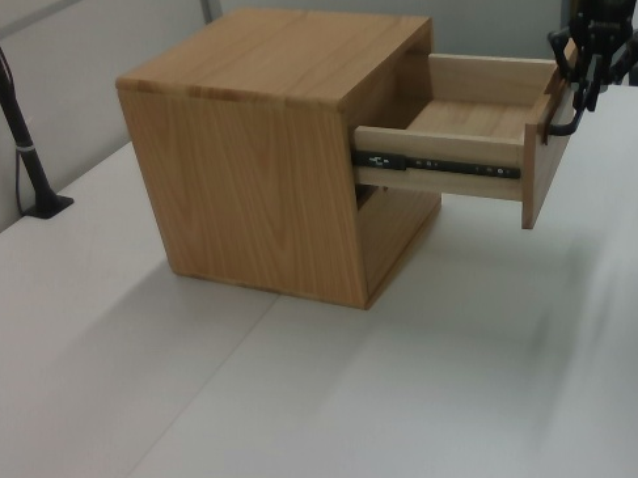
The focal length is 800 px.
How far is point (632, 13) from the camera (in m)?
1.008
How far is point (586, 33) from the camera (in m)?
1.032
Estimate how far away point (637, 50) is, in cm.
104.5
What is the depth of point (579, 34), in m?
1.033
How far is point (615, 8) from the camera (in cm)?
99.1
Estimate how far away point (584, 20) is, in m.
1.023
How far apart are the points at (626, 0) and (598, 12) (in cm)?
3.7
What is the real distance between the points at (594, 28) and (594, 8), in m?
0.035
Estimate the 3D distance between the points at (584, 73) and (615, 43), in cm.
5.3
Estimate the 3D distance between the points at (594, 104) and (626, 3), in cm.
14.0
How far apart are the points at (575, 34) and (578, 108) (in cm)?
9.9
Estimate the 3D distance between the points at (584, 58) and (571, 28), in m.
0.042
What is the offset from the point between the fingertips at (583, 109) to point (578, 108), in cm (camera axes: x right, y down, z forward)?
-1.0, 0.1, -1.3
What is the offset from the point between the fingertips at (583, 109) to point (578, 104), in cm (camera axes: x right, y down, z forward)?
-1.0, -0.4, -1.3
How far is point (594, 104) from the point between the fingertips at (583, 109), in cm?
1.9
